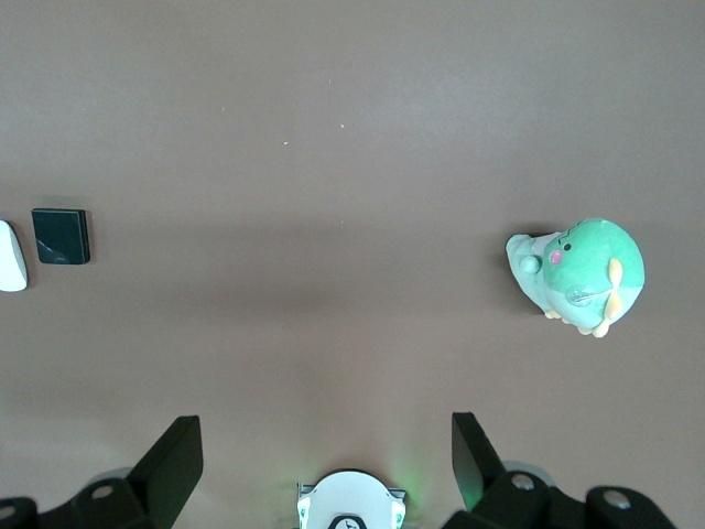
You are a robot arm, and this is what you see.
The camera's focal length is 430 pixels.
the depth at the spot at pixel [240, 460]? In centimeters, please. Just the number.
74.6
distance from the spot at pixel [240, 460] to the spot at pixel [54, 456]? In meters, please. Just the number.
0.342
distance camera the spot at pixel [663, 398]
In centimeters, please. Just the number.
67.8
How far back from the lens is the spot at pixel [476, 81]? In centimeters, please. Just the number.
57.2
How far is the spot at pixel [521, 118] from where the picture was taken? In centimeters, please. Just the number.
58.2
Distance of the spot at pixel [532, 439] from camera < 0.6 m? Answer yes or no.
no
